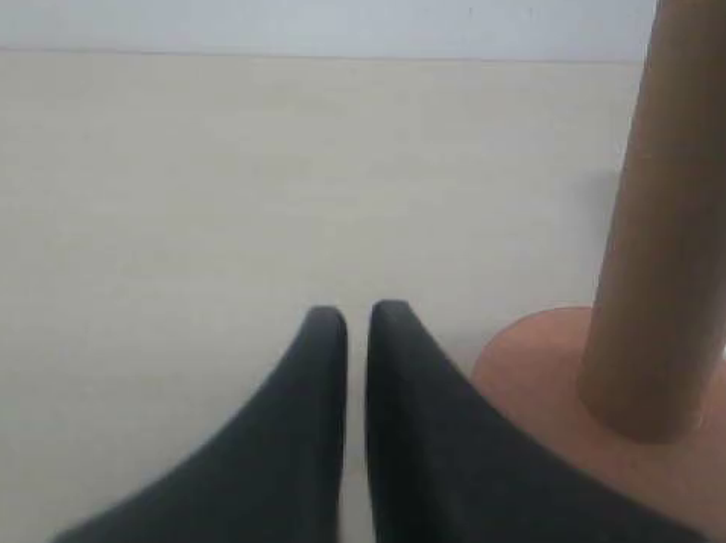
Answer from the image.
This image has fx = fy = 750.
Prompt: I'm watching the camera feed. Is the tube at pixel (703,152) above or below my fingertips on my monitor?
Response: Above

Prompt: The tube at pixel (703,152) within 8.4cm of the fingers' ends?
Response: No

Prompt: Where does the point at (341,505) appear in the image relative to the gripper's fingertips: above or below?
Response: Below

